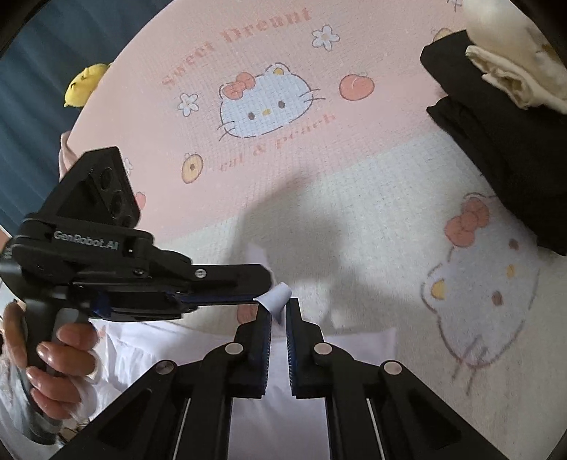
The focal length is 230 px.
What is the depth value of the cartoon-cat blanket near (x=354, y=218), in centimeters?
The distance from the camera to the cartoon-cat blanket near (x=354, y=218) is 20.3 cm.
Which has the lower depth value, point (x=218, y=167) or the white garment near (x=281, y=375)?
Between point (x=218, y=167) and the white garment near (x=281, y=375), the one that comes first in depth is the white garment near (x=281, y=375).
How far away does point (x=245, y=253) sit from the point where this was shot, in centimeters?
Seen from the camera, point (x=245, y=253) lies at a depth of 24.1 cm.
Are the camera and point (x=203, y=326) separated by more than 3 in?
yes
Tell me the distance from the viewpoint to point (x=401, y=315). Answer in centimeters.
Measured from the camera, point (x=401, y=315) is 13.4 cm away.
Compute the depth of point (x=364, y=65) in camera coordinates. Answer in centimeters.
In this image, the depth of point (x=364, y=65) is roughly 30.3 cm.
